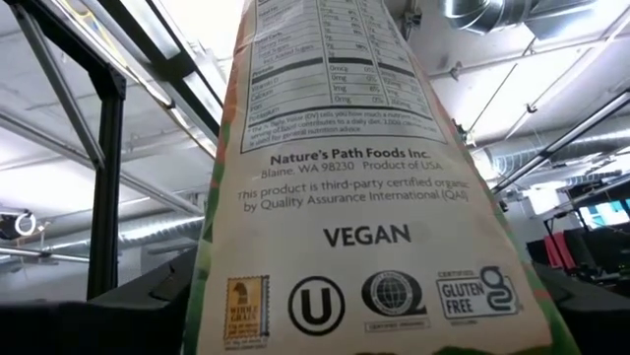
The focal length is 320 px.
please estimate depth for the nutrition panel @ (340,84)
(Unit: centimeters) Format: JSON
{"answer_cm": 9}
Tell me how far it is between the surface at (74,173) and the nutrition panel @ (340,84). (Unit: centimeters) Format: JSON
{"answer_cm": 409}
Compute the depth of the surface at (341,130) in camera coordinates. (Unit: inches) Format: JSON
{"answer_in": 3}
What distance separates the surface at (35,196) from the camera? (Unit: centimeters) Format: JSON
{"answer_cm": 356}
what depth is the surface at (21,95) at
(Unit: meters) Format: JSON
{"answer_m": 2.36}
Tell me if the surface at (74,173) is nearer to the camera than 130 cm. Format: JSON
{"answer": false}
